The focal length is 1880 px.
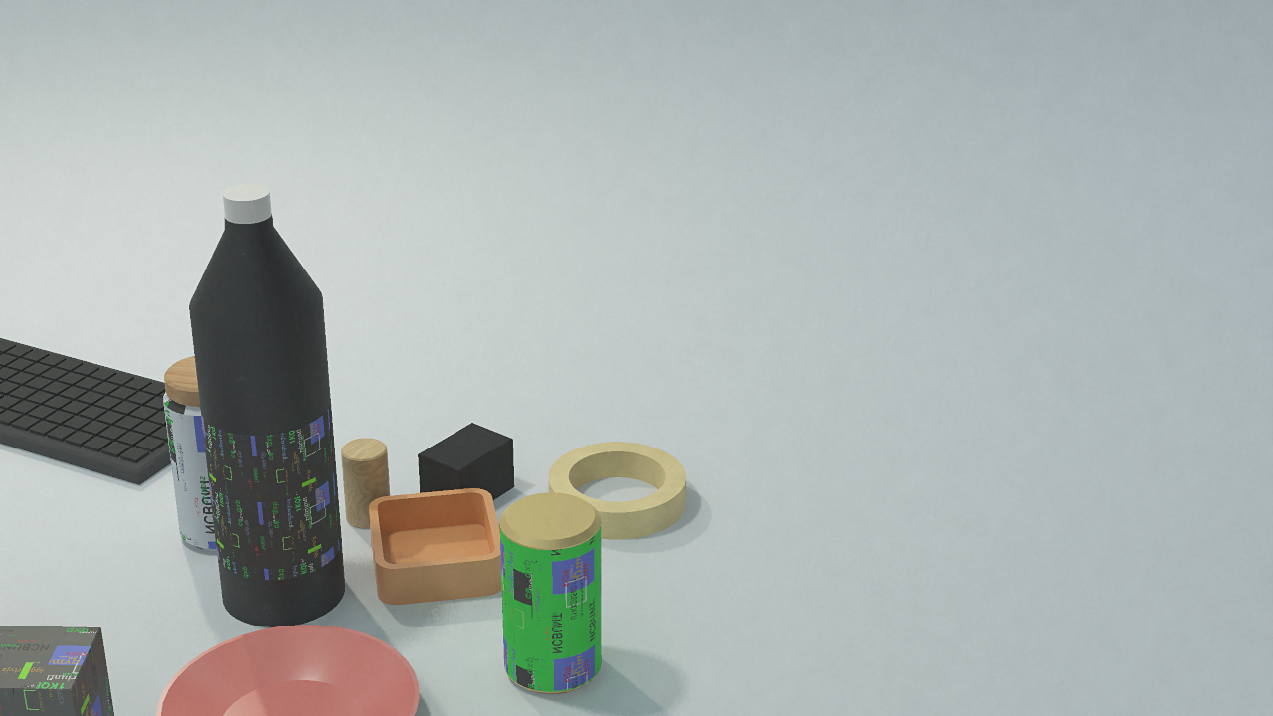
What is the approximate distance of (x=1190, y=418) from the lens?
159.8 centimetres

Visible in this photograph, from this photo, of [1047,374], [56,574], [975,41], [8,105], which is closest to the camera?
[56,574]

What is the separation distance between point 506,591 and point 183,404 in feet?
0.959

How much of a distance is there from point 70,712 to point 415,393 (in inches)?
21.40

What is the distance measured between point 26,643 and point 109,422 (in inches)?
15.57

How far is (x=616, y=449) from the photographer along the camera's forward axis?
1496 mm

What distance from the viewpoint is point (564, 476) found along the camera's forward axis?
1459 millimetres

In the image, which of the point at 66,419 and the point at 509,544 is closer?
the point at 509,544

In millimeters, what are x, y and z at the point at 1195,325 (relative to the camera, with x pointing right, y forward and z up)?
(523, 1757, 30)

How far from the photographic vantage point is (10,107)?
226.5cm

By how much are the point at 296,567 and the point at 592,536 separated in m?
0.228

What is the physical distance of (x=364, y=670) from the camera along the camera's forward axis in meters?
1.256

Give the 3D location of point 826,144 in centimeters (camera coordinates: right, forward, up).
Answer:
(22.0, 217.2, 24.6)

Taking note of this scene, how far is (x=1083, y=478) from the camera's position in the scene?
1508 mm

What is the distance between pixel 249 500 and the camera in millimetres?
1273

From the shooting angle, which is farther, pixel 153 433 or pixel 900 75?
pixel 900 75

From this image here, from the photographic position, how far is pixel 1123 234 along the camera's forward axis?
1.946 m
